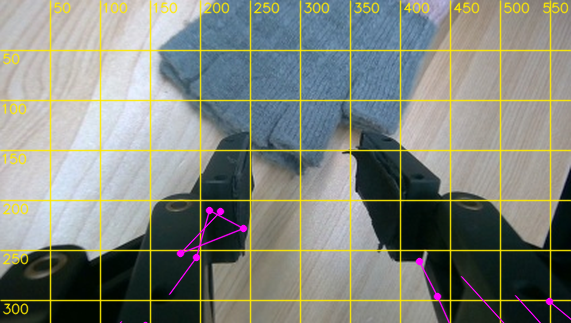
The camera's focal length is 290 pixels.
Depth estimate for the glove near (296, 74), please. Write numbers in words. Fifteen centimetres
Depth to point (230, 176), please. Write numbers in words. Eight centimetres
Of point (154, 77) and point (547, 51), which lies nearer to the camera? Point (154, 77)
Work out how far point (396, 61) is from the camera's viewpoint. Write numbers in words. Sixteen centimetres
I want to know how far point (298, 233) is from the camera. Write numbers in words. Fifteen centimetres
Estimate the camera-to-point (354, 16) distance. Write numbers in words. Sixteen centimetres
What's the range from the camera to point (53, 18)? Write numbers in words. Fifteen centimetres
